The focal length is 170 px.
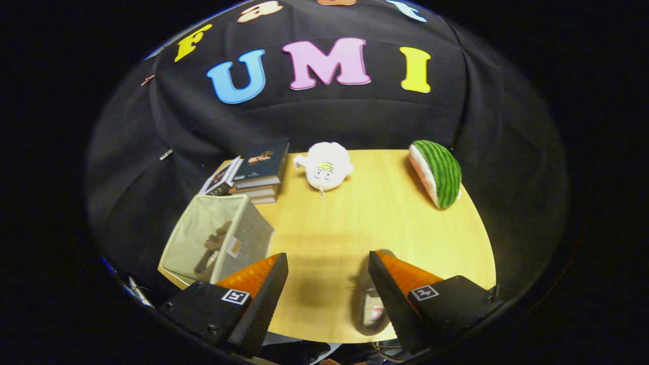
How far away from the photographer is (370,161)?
65.4 cm

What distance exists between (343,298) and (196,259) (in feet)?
1.34

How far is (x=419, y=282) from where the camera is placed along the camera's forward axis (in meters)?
0.08

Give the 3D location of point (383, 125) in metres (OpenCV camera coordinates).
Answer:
(0.270, -0.363, 0.743)

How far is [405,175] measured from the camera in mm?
567

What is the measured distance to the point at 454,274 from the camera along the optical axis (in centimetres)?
26.6

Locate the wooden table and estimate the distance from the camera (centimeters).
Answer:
[365,213], 46.6 centimeters

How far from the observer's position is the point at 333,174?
0.52 m

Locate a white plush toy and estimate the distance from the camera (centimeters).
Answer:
(326, 167), 51.4 centimeters

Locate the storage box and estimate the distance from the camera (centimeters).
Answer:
(253,230), 34.5 centimeters

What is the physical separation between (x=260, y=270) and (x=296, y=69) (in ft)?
2.63

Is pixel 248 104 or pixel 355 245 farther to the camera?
pixel 248 104

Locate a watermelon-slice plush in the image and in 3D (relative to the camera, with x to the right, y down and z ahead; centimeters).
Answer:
(438, 172), at (30.8, -5.4, 39.2)

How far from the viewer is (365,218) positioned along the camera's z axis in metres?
0.45

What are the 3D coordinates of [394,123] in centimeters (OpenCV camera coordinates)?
(32.8, -37.7, 72.9)

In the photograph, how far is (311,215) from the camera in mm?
492

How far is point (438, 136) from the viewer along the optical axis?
2.475ft

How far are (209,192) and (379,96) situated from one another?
2.821ft

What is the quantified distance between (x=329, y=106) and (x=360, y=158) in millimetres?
315

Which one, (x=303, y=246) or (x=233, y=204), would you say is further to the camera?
(x=303, y=246)

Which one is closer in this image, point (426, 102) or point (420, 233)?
point (420, 233)
